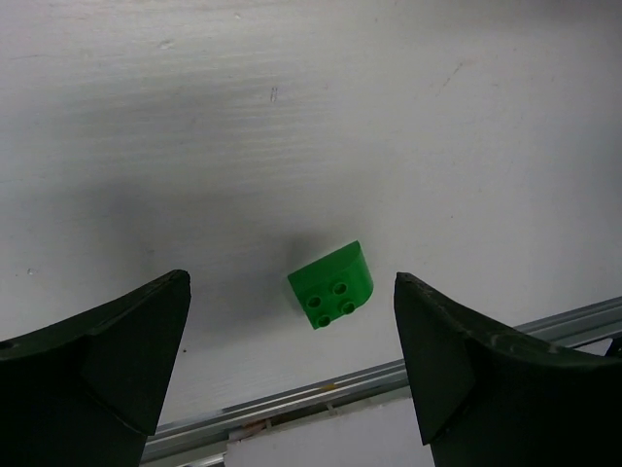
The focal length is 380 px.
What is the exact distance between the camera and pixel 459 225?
0.813ft

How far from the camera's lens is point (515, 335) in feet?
0.283

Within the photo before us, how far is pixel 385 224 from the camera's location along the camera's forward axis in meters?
0.230

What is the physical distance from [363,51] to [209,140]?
0.276 ft

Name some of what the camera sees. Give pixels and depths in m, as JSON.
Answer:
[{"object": "metal rail", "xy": [389, 375], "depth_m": 0.302}, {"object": "bright green lego", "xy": [333, 284], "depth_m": 0.213}]

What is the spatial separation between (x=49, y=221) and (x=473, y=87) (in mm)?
224

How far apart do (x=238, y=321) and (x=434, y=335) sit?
15.2cm

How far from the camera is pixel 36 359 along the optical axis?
66 millimetres

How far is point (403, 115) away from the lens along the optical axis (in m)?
0.200

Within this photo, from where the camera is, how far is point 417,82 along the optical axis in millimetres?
194

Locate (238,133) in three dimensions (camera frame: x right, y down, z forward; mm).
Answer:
(-31, -49, 180)

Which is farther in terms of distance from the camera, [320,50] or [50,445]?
[320,50]

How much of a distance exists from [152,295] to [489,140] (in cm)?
20.4

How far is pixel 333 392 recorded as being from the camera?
0.292 meters

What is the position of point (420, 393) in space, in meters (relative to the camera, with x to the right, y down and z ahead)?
(0.035, 0.047, 0.115)

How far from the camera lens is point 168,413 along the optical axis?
25.1 centimetres

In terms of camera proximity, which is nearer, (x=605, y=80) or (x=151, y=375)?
(x=151, y=375)

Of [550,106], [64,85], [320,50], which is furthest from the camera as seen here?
[550,106]
